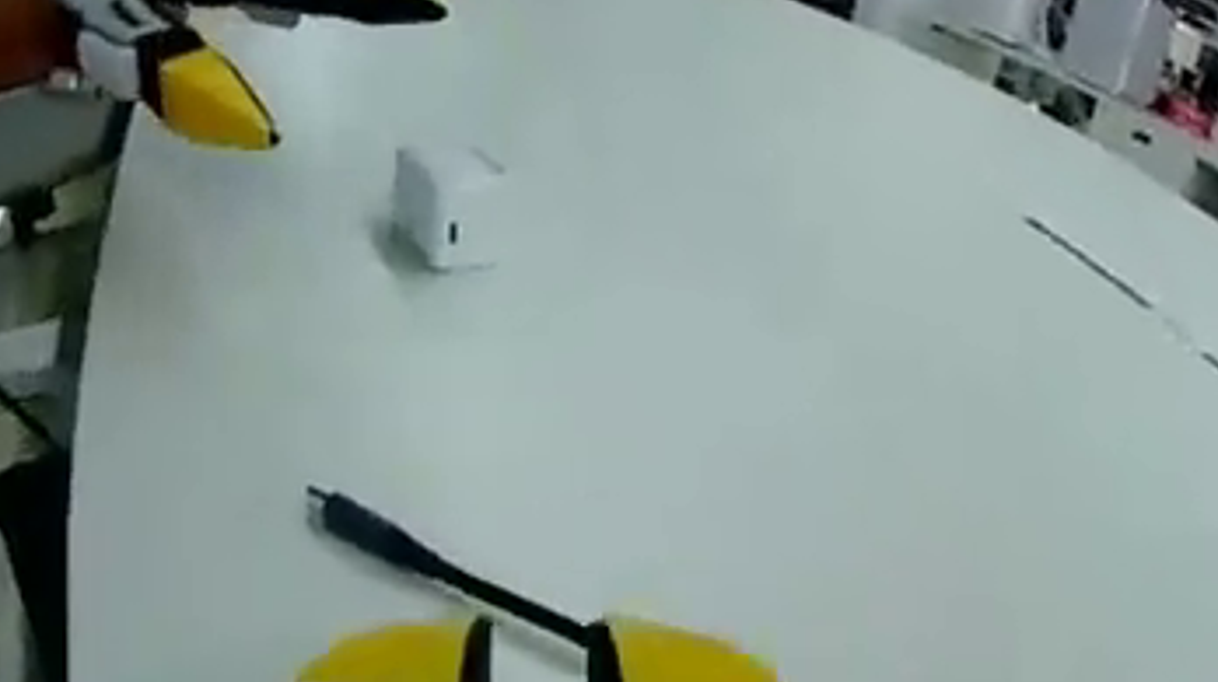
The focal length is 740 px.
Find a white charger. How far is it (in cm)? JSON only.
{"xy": [446, 211], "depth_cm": 26.2}
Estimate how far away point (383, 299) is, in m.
0.257
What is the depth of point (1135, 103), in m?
1.789
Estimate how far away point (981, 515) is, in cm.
19.9
